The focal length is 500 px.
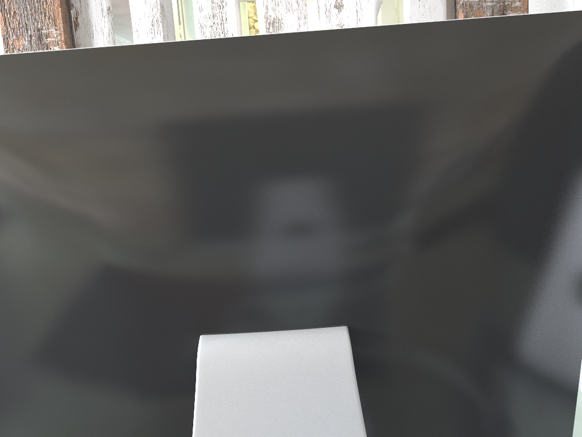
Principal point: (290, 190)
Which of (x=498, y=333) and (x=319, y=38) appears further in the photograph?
(x=498, y=333)

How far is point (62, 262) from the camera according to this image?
13.8 inches

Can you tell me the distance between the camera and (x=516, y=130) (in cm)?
33

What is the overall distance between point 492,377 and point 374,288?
0.41 feet

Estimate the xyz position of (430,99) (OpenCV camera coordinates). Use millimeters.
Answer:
(90, -58, 323)

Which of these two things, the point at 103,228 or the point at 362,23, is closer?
the point at 103,228

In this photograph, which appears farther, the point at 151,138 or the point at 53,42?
the point at 53,42

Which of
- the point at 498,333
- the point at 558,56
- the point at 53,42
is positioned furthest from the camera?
the point at 53,42

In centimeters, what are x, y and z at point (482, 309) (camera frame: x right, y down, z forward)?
(14, 9, 36)

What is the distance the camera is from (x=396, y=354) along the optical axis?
366mm

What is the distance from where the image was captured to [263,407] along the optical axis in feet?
1.12

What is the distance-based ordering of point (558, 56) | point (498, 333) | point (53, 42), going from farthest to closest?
point (53, 42) > point (498, 333) > point (558, 56)

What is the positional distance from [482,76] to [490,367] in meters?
0.22

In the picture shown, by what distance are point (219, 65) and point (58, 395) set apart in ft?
0.92

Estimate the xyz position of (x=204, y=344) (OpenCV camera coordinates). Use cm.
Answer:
(-6, 11, 35)

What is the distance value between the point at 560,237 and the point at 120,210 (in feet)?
1.01

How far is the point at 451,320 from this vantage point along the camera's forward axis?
0.36m

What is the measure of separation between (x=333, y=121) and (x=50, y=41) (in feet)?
4.40

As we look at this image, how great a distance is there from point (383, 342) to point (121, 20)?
8.82m

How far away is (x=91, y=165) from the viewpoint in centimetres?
33

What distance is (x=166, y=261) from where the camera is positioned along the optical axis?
344mm

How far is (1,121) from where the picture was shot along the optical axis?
13.0 inches

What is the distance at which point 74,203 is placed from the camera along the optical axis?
0.34 m
